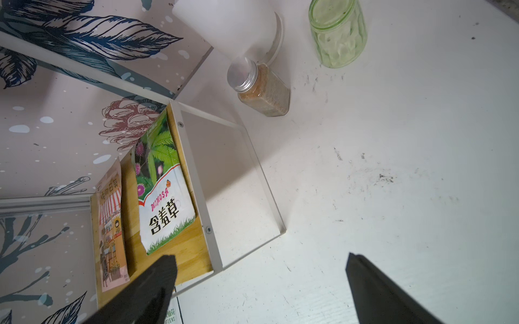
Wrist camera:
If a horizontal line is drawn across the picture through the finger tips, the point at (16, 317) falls below it.
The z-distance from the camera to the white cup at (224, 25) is 25.7 cm.
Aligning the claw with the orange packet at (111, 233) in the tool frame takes 24.2 cm to the left and 14.0 cm down.
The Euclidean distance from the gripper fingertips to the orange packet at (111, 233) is 31.6 cm.
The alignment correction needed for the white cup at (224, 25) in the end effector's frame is 5.3 cm to the left and 13.2 cm up.
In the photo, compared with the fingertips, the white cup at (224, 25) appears higher.
